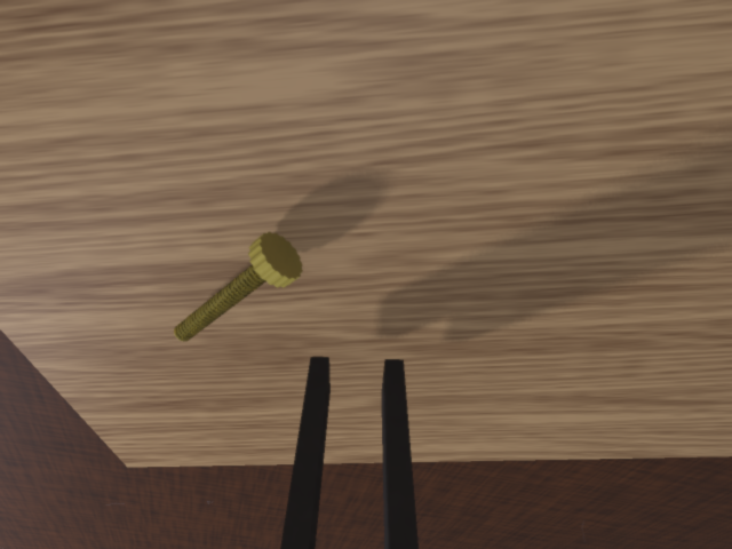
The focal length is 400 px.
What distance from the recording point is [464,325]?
0.105m

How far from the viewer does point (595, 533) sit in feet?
0.635

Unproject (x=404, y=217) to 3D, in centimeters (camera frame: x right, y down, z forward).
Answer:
(0.8, -1.2, 8.6)

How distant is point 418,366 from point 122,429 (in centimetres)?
10.9

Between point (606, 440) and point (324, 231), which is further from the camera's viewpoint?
point (606, 440)

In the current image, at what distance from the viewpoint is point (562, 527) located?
0.190m

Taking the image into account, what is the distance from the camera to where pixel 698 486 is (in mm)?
162

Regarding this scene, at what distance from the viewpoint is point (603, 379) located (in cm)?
11.7

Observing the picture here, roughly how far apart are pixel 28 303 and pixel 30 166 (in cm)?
4.3

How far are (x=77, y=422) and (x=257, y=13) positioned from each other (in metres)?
0.153

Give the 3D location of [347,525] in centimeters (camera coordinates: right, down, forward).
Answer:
(-0.9, 12.4, 19.5)

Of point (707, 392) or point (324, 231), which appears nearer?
point (324, 231)

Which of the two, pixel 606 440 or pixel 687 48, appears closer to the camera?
pixel 687 48

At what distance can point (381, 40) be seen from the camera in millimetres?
65

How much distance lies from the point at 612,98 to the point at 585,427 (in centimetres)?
10.8

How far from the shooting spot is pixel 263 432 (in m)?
0.140

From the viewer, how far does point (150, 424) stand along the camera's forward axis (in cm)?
13.9

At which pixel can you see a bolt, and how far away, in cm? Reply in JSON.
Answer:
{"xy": [271, 267], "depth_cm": 8.0}
